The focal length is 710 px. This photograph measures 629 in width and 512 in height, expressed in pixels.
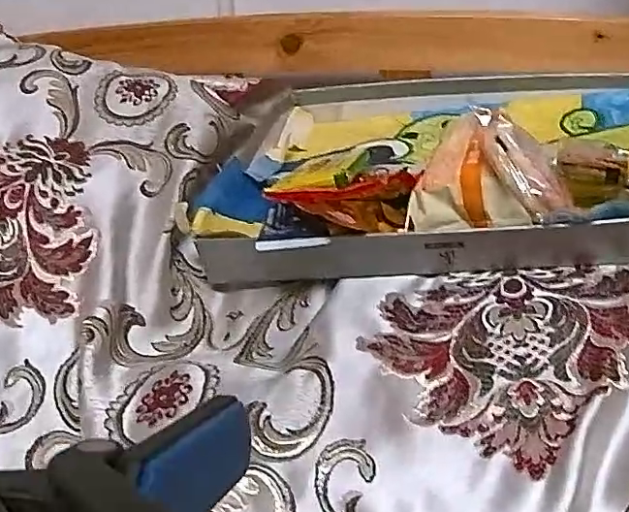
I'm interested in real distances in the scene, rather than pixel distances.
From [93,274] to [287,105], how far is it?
0.914 ft

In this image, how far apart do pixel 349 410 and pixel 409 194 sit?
15.7 cm

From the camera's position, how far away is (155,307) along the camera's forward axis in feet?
1.54

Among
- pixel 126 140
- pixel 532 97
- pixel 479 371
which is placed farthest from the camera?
pixel 532 97

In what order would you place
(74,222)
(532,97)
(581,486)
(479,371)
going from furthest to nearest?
(532,97), (74,222), (479,371), (581,486)

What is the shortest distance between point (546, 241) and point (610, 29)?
28.0cm

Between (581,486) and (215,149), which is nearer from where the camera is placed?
(581,486)

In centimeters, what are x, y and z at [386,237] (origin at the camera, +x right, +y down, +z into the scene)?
(4.3, -1.1, 42.6)

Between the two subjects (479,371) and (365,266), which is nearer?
(479,371)

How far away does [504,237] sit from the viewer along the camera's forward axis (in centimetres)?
40.9

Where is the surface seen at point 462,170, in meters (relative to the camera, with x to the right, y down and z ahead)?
(0.089, -0.052, 0.426)

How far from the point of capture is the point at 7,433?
1.200ft

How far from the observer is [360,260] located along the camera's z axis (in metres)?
0.44

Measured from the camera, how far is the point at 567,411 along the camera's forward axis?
0.34m

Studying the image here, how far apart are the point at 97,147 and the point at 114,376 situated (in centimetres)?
19.9

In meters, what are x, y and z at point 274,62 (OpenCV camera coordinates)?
(-0.041, -0.180, 0.661)

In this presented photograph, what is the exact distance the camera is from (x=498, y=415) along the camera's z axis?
1.136ft

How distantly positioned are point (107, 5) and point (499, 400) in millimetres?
634

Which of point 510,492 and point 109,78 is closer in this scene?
point 510,492

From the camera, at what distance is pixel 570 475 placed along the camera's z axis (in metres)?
0.31

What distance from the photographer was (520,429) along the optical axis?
33.7cm

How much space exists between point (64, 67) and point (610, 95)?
47.4 cm

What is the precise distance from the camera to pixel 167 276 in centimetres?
48.4
